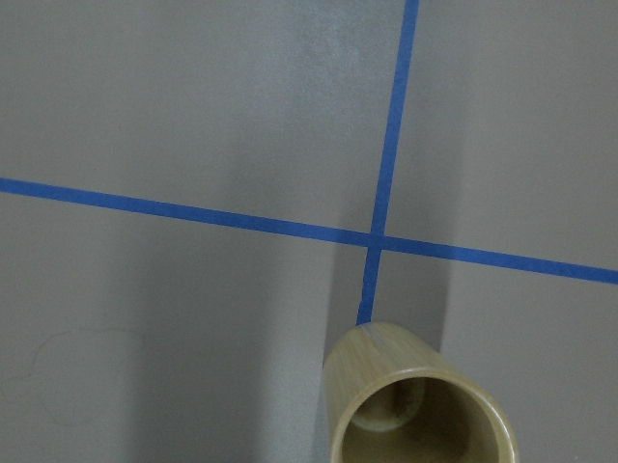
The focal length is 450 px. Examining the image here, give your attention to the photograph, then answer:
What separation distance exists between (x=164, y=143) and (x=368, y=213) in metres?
0.157

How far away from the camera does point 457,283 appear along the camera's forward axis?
0.324 m

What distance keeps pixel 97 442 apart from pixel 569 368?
343 mm

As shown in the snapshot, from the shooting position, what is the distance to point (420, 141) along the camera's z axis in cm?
32.8

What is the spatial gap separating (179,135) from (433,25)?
205 millimetres

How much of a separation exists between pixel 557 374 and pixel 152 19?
0.394 metres

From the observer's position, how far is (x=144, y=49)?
0.328 m

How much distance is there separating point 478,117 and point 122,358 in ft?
1.025

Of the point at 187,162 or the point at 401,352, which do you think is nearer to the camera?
the point at 401,352

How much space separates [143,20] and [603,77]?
13.55 inches

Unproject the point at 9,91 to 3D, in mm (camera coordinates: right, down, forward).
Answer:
(-221, -102, 326)

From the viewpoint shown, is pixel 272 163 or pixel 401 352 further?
pixel 272 163

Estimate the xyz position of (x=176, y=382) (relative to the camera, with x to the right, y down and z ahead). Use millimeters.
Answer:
(-96, 109, 319)

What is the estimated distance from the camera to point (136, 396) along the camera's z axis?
1.044 feet

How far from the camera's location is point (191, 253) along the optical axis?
1.059ft

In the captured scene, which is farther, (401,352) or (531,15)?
(531,15)

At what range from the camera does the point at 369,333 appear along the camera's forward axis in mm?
289

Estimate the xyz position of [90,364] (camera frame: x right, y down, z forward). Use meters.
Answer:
(-0.157, 0.096, 0.319)

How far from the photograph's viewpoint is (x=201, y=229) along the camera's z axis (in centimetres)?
32.4

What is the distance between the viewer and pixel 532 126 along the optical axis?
32.9 cm

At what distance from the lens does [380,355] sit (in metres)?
0.231
